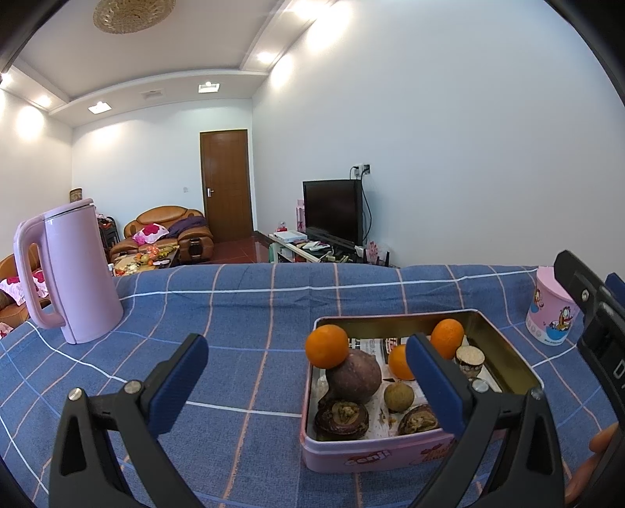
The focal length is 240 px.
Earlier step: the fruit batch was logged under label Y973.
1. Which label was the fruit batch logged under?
Label Y973.
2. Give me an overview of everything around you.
A table covered with a blue striped cloth holds a pink tin of orange and brown fruits, with a light pink pitcher on the left and a pink cup on the right. Behind it is a living room with brown leather armchairs, a black television, a wooden door and pale walls. Dark gripper fingers with blue pads reach in from the edges, and part of a person's hand shows at the right.
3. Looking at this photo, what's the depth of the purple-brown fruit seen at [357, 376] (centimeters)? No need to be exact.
17cm
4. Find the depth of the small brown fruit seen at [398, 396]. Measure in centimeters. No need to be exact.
17cm
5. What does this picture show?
It shows a pink tin of fruit on a blue striped cloth, between a pink pitcher and a pink cup, with a living room in the background.
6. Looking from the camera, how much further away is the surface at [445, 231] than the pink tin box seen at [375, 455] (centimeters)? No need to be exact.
98cm
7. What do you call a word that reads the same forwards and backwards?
A word that reads the same in both directions is called a palindrome.
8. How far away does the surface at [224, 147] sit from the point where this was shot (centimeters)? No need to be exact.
374cm
